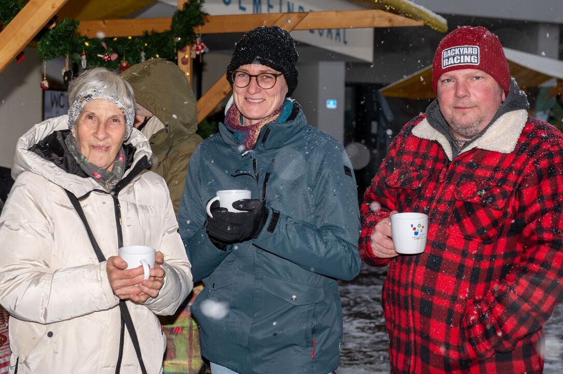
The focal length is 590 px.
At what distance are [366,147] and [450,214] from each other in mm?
18635

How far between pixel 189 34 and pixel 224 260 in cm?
426

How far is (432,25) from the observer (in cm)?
691

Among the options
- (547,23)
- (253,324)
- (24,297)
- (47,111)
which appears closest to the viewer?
(24,297)

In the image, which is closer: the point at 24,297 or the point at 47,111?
the point at 24,297

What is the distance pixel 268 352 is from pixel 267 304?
0.20 metres

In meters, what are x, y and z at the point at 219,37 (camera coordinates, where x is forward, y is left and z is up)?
(9.70, 1.02, 2.47)

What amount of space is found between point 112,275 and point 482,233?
145 cm

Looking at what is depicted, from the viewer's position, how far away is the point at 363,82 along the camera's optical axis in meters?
20.4

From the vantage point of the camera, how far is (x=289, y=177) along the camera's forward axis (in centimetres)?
248

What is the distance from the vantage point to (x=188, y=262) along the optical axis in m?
2.53

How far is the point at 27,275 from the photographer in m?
2.06

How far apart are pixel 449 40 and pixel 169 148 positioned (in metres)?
1.81

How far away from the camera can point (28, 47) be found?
802cm

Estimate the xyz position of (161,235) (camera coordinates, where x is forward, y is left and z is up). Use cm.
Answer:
(251, 51, -21)

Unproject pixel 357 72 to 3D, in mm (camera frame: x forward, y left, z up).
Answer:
(20156, -2629, 3948)

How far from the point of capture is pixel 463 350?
2381 millimetres

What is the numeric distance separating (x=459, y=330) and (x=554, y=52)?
17.6 metres

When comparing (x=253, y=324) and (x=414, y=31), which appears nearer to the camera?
(x=253, y=324)

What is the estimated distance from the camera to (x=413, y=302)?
252cm

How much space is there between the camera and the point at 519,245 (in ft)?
7.82

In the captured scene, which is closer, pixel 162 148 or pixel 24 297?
pixel 24 297

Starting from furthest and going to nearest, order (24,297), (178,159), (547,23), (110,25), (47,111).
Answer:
(547,23), (47,111), (110,25), (178,159), (24,297)
